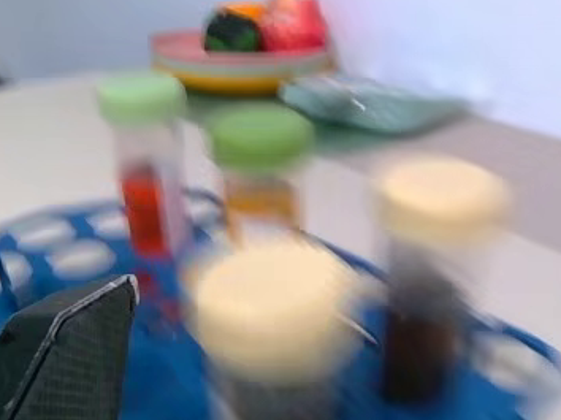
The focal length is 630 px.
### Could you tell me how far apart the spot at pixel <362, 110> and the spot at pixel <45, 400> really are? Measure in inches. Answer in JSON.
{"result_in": 20.6}

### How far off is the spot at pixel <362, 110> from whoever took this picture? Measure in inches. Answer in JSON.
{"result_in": 22.4}

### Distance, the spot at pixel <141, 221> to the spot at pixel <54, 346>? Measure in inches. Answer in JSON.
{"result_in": 8.4}

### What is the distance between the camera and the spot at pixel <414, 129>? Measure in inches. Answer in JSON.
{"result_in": 22.9}

